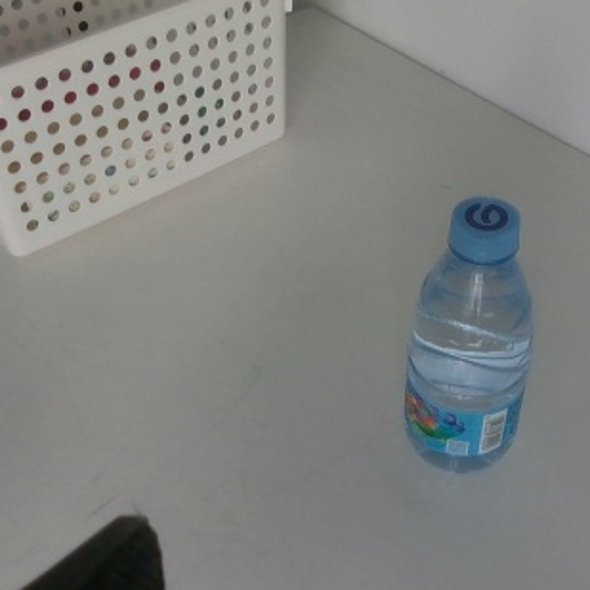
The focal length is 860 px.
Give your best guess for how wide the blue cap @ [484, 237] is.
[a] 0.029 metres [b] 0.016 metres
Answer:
[a]
